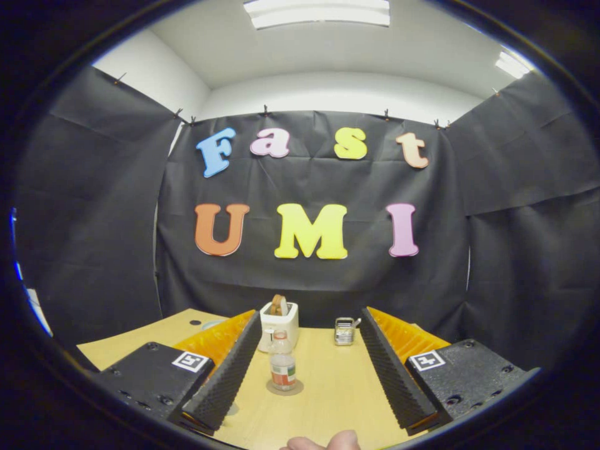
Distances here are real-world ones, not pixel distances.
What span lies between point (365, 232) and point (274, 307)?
1.890ft

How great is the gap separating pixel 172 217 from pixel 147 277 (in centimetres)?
43.4

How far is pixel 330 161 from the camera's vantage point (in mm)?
1082

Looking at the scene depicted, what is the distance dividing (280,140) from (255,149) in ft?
0.534

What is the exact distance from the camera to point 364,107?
49.44 inches

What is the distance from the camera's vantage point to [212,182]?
1128mm

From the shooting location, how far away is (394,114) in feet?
3.954

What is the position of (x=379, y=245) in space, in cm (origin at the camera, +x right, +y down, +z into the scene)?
(37.2, 10.7, 90.4)

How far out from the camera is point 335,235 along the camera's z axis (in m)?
0.948

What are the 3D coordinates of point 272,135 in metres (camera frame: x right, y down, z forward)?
(-0.184, -0.661, 1.195)

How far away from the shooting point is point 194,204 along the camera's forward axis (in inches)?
43.52

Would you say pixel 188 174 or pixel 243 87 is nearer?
pixel 188 174

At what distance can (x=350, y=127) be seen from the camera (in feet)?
3.778

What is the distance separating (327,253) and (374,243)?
0.225 m

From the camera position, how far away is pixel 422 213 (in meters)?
0.916

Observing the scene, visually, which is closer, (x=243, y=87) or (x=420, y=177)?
(x=420, y=177)

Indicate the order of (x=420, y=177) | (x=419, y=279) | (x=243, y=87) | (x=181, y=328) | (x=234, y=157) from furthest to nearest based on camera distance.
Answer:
(x=243, y=87) > (x=234, y=157) > (x=420, y=177) > (x=419, y=279) > (x=181, y=328)
